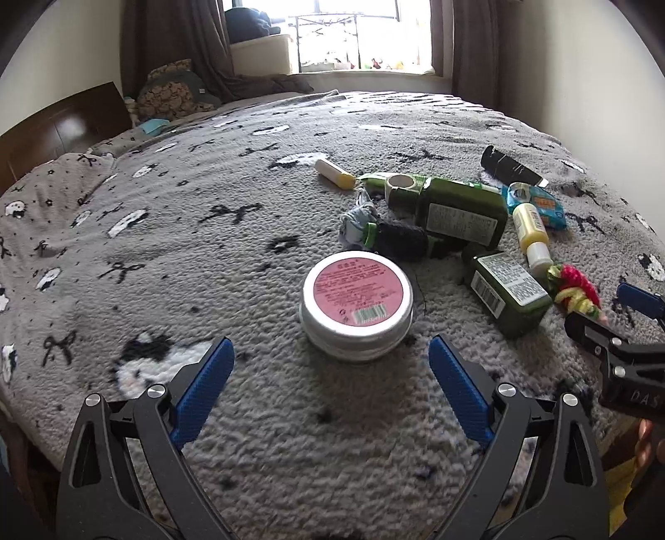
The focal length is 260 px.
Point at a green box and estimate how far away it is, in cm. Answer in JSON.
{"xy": [509, 289], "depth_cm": 13.5}
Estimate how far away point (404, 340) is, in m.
0.147
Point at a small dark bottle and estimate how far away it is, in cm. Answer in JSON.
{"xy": [399, 239], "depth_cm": 18.3}
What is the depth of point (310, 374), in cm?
13.6
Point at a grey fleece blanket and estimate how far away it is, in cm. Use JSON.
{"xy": [208, 258], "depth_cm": 22.1}
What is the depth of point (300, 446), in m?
0.107
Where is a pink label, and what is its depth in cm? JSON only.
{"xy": [356, 300], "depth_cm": 13.9}
